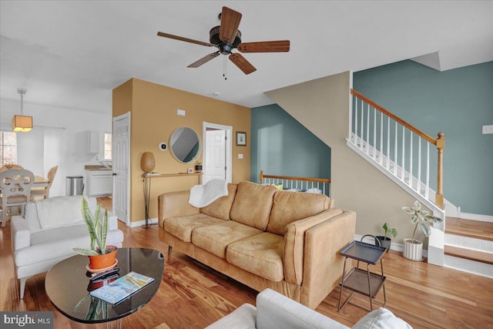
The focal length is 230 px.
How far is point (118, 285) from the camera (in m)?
1.329
